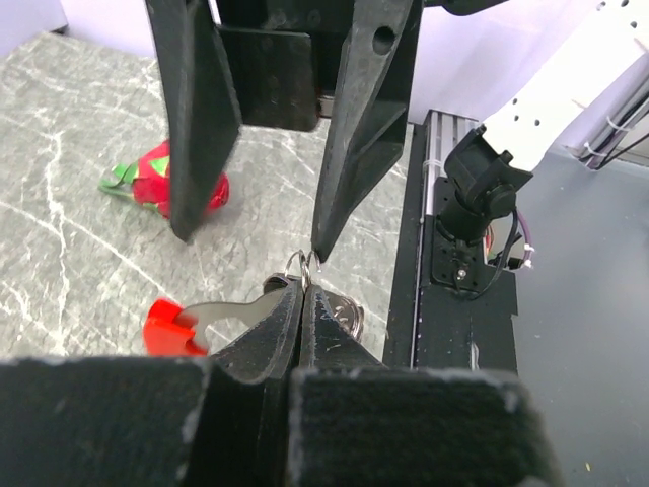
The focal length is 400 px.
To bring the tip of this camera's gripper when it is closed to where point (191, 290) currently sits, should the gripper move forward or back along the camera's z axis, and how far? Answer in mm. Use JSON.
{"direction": "forward", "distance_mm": 298}

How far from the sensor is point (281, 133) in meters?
0.640

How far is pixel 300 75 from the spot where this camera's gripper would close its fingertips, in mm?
98

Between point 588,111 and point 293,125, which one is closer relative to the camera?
point 293,125

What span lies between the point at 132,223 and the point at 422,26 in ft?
1.750

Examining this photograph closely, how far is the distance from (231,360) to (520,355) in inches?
18.06

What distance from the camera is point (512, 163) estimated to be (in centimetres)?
42.3

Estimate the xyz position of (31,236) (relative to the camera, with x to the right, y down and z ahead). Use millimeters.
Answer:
(-341, -11, 459)

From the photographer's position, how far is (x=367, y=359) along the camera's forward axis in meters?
0.082

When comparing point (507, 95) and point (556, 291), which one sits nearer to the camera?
point (556, 291)

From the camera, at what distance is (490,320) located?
475 millimetres

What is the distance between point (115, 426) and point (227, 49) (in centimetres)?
17.5

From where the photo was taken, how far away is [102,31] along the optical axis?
75.3cm

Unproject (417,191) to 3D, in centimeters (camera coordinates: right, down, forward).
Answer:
(14.4, -8.4, 60.8)

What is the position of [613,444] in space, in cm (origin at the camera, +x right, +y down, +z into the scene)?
(29.8, 20.5, 40.5)

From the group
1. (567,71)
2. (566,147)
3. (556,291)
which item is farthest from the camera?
(566,147)

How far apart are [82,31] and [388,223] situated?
0.709 metres

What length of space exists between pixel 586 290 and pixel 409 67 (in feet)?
1.655

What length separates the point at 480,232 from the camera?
518mm

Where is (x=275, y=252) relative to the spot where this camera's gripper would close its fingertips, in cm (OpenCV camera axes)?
(-5.4, -1.0, 34.7)

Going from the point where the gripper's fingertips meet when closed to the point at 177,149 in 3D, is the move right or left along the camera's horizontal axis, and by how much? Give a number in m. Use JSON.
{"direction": "left", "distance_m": 0.049}

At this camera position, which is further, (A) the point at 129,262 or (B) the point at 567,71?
(A) the point at 129,262

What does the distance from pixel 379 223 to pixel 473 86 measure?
0.341 meters

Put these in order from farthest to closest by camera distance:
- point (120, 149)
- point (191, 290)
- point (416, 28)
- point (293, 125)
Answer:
point (120, 149)
point (191, 290)
point (293, 125)
point (416, 28)

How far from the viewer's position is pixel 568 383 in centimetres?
44.0

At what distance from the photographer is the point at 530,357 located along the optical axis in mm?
452

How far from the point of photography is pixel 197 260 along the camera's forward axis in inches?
18.59
